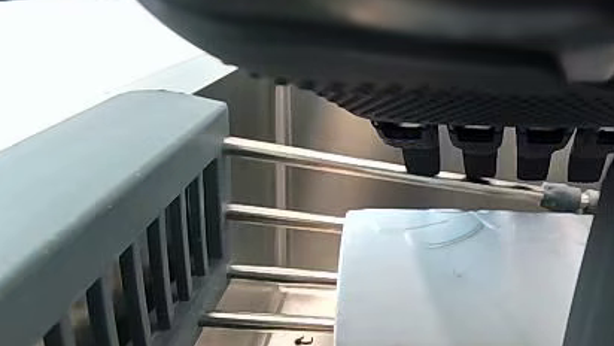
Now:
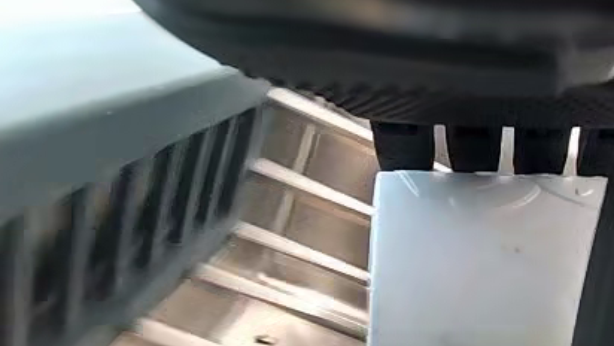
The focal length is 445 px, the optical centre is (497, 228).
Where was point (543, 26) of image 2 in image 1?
on the gripper
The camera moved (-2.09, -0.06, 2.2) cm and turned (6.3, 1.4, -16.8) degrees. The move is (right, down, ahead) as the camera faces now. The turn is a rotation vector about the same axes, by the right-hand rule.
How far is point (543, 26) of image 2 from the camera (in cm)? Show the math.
Same point in image 1: it moves with the camera, so can't triangulate
Depth by eye ≈ 4.7 cm
